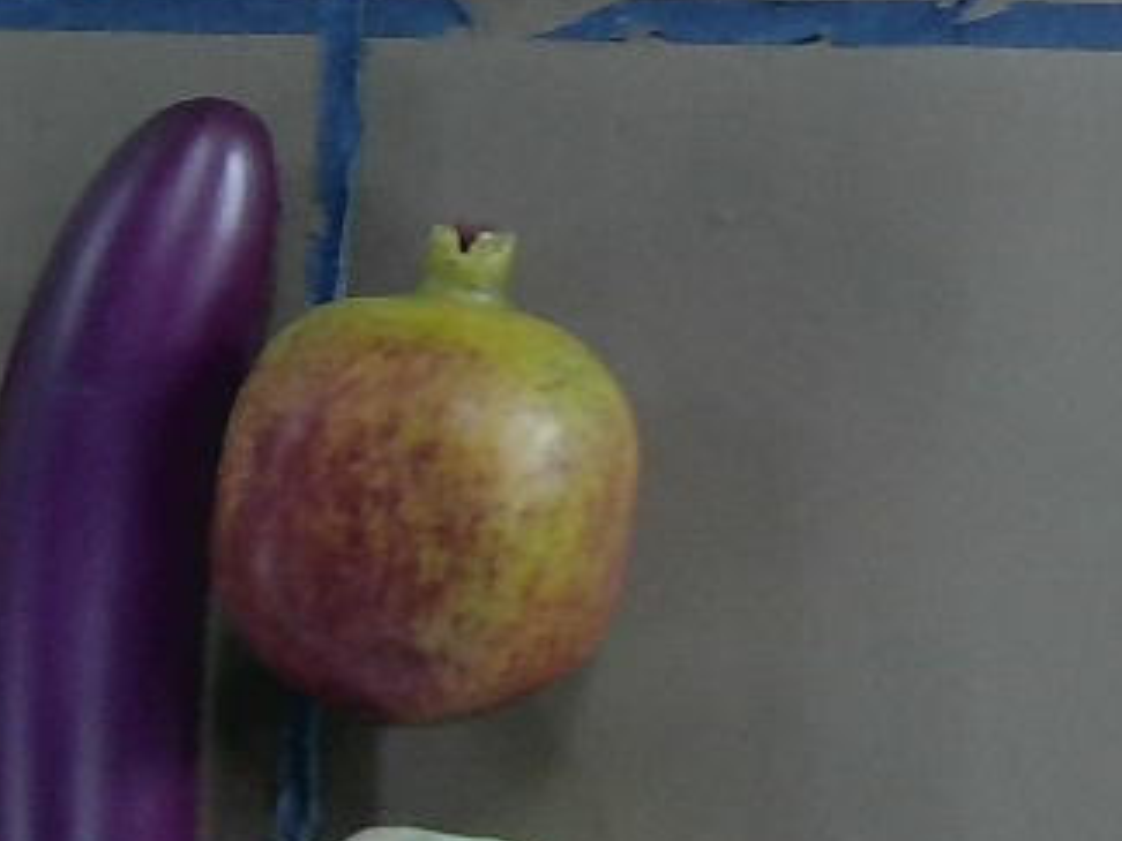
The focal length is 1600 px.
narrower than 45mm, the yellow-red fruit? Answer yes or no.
No
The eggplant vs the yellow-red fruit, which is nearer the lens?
The yellow-red fruit is closer.
